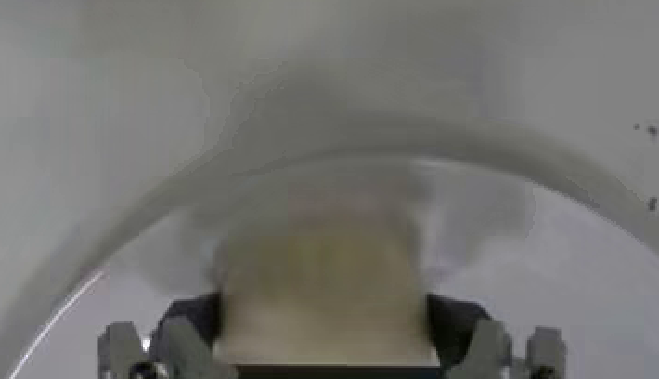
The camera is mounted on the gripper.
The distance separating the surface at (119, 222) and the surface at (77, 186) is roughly 23 mm.
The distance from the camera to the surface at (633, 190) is 256 mm.
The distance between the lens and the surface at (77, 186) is 238 mm.
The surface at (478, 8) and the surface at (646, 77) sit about 77 mm from each other.
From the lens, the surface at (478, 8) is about 258 mm away.
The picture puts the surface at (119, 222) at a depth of 239 mm.
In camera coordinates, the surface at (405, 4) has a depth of 255 mm.
